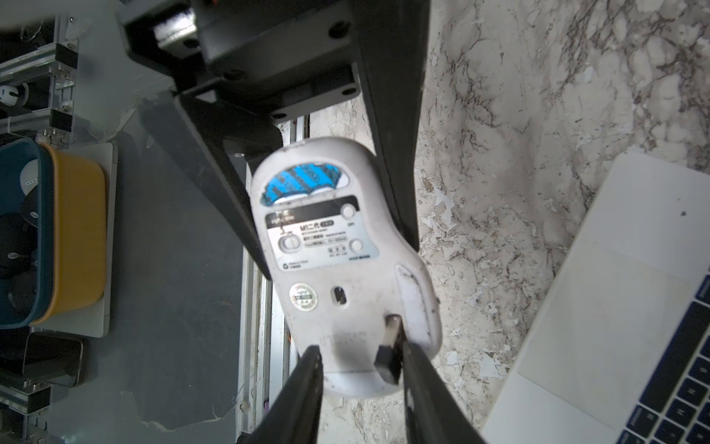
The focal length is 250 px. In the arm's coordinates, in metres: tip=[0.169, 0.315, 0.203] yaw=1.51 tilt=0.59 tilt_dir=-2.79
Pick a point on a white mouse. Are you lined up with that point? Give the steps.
White mouse: pixel (330, 246)
Where the gripper would land: (359, 360)
Offset right in the picture ≈ -0.008 m
Offset up in the picture ≈ 0.041 m
Picture right, in the arm's axes = (cos(yaw), sin(yaw)) = (cos(1.51), sin(1.51)) = (0.061, 0.998)
Picture up, in the arm's axes = (-sin(yaw), cos(yaw)) = (-0.998, 0.061)
Move = offset right × picture right + offset up × picture up = -0.008 × (0.061, 0.998) + 0.041 × (-0.998, 0.061) = (-0.041, -0.005) m
New position = tip + move = (0.169, 0.315) + (-0.041, -0.005) = (0.128, 0.310) m
Distance to move = √((-0.041)² + (-0.005)²) = 0.041 m
Lined up (within 0.02 m)? 0.041 ≥ 0.02, so no
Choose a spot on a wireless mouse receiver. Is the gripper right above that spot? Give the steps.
Wireless mouse receiver: pixel (390, 346)
Where the gripper would land: (359, 360)
Offset right in the picture ≈ 0.013 m
Offset up in the picture ≈ 0.010 m
Picture right, in the arm's axes = (cos(yaw), sin(yaw)) = (cos(1.51), sin(1.51)) = (0.061, 0.998)
Picture up, in the arm's axes = (-sin(yaw), cos(yaw)) = (-0.998, 0.061)
Move = offset right × picture right + offset up × picture up = 0.013 × (0.061, 0.998) + 0.010 × (-0.998, 0.061) = (-0.009, 0.014) m
New position = tip + move = (0.169, 0.315) + (-0.009, 0.014) = (0.160, 0.329) m
Distance to move = √((-0.009)² + 0.014²) = 0.017 m
Lined up (within 0.02 m)? 0.017 < 0.02, so yes
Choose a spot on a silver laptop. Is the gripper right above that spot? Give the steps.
Silver laptop: pixel (615, 307)
Where the gripper would land: (359, 360)
Offset right in the picture ≈ 0.192 m
Offset up in the picture ≈ -0.011 m (measured parallel to the ground, though from here the point appears above the landing spot)
Picture right, in the arm's axes = (cos(yaw), sin(yaw)) = (cos(1.51), sin(1.51)) = (0.061, 0.998)
Picture up, in the arm's axes = (-sin(yaw), cos(yaw)) = (-0.998, 0.061)
Move = offset right × picture right + offset up × picture up = 0.192 × (0.061, 0.998) + (-0.011) × (-0.998, 0.061) = (0.023, 0.191) m
New position = tip + move = (0.169, 0.315) + (0.023, 0.191) = (0.192, 0.506) m
Distance to move = √(0.023² + 0.191²) = 0.192 m
Lined up (within 0.02 m)? 0.192 ≥ 0.02, so no
